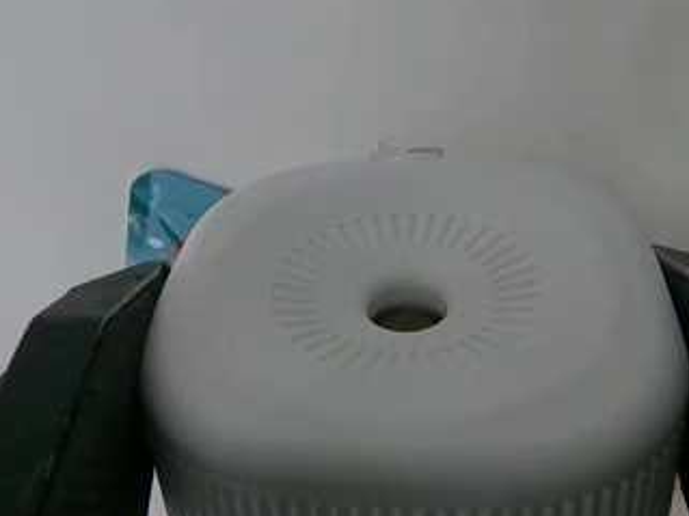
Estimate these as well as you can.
Prompt: Give the depth of the surface at (556,348) relative to the camera.
Response: approx. 8.0 centimeters

Prompt: How far does the camera sit from the surface at (614,471)?
Response: approx. 7.2 centimeters

Prompt: distance from camera to the surface at (674,398)?
Response: approx. 7.7 centimeters

Prompt: Depth reading at the surface at (592,227)?
Response: approx. 9.2 centimeters

